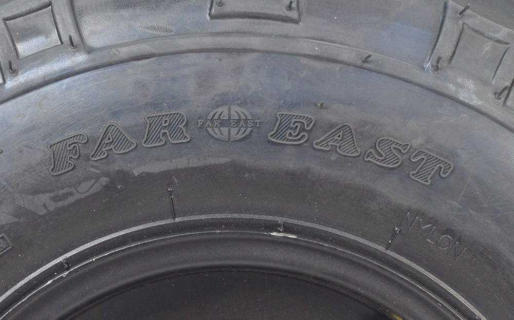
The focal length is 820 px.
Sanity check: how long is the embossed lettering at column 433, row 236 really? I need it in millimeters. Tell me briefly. Probably 34 mm.
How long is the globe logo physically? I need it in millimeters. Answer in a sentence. My estimate is 30 mm.
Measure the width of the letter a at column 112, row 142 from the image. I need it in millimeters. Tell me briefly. Around 20 mm, I'd say.
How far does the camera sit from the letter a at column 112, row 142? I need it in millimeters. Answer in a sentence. That's 391 mm.
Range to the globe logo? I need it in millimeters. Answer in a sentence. It's roughly 395 mm from the lens.
